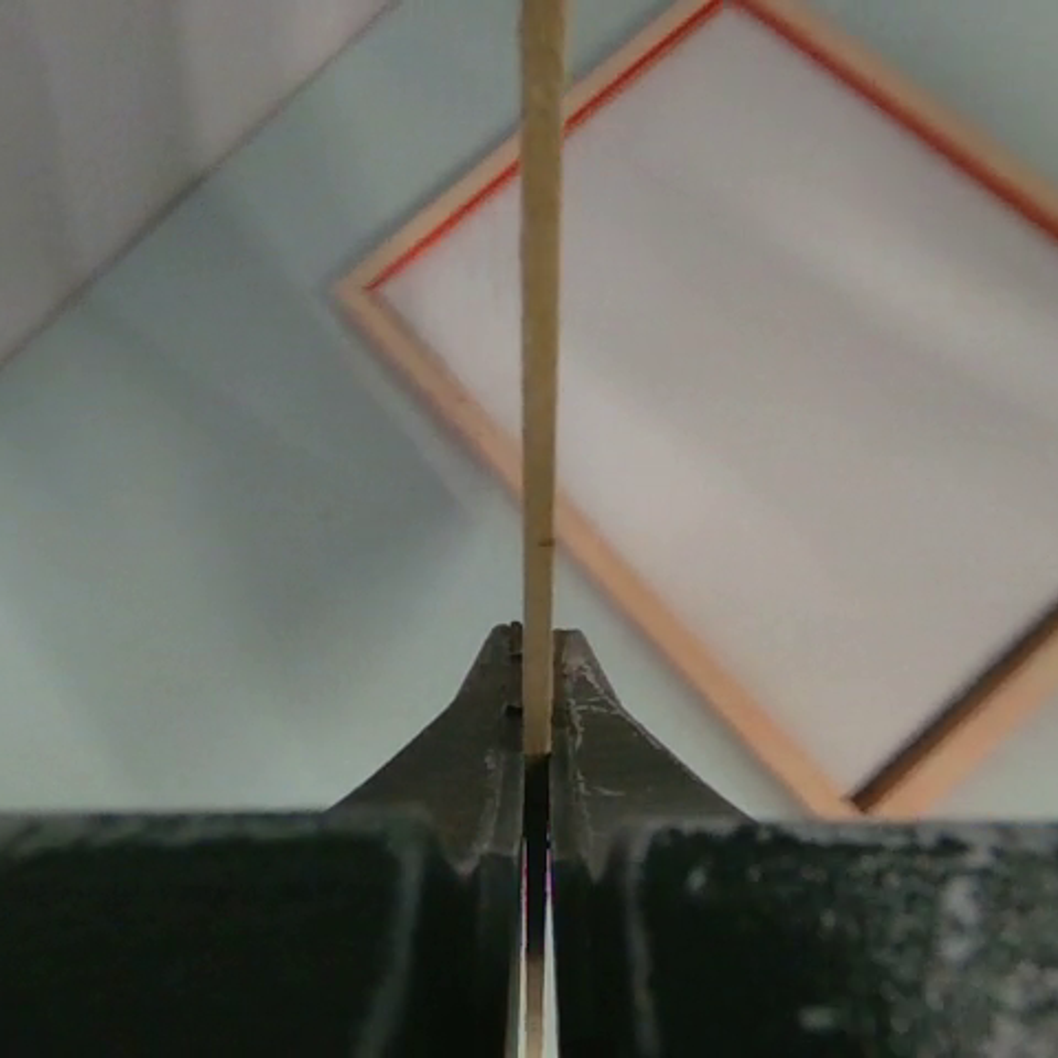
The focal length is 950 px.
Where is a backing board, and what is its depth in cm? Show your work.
Pixel: (920, 424)
Edges: (607, 590), (1032, 180)
Apparent size = √((1032 - 607)² + (590 - 180)²) = 591 px
Physical size ≈ 33.8 cm
Depth = focal length · physical size / apparent size = 950 · 33.8 / 591 = 54.3 cm
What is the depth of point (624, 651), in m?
0.51
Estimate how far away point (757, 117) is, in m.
0.59
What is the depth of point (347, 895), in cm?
3.2
